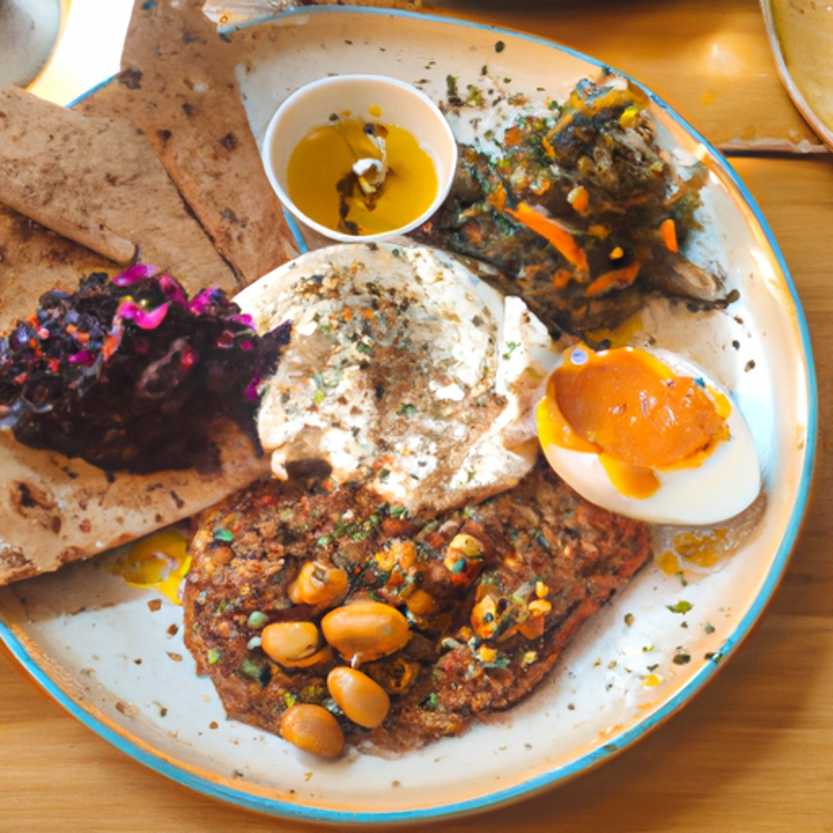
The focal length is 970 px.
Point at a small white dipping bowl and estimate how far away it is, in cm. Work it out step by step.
Pixel: (370, 109)
Edges: (266, 134), (453, 135)
Span in pixels = sqrt((453 - 266)**2 + (135 - 134)**2) = 187 px
Physical span ~ 5.3 cm
Depth = focal length * physical span / span in pixels = 970 * 5.3 / 187 = 27.5 cm
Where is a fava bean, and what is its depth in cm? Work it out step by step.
Pixel: (365, 630)
Edges: (322, 630), (409, 632)
Span in pixels = sqrt((409 - 322)**2 + (632 - 630)**2) = 87 px
Physical span ~ 2.1 cm
Depth = focal length * physical span / span in pixels = 970 * 2.1 / 87 = 23.4 cm
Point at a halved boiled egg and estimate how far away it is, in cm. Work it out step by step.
Pixel: (648, 436)
Edges: (547, 386), (758, 492)
Span in pixels = sqrt((758 - 547)**2 + (492 - 386)**2) = 236 px
Physical span ~ 6.0 cm
Depth = focal length * physical span / span in pixels = 970 * 6.0 / 236 = 24.7 cm
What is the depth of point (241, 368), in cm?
25.7
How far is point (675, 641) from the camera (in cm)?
25.1
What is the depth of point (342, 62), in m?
0.285
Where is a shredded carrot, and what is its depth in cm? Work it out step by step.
Pixel: (550, 233)
Edges: (518, 207), (586, 262)
Span in pixels = sqrt((586 - 518)**2 + (262 - 207)**2) = 87 px
Physical span ~ 2.3 cm
Depth = focal length * physical span / span in pixels = 970 * 2.3 / 87 = 25.6 cm
